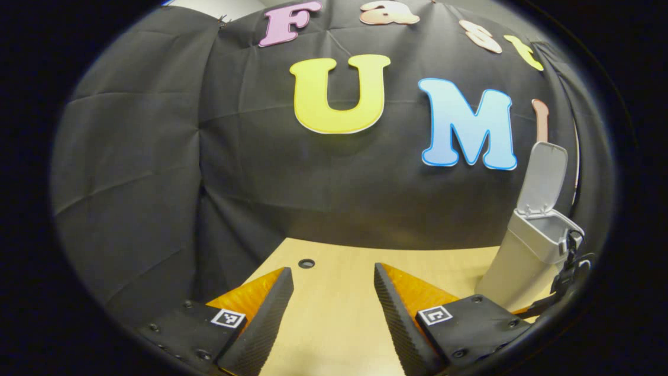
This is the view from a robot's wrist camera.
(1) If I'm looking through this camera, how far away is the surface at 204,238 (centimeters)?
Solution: Approximately 77.6cm
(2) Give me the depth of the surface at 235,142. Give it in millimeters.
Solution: Approximately 676mm
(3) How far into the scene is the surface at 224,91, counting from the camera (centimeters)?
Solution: Approximately 63.5cm
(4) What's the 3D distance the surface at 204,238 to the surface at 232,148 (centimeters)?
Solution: Approximately 55.3cm
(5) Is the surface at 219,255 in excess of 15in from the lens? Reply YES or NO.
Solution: YES
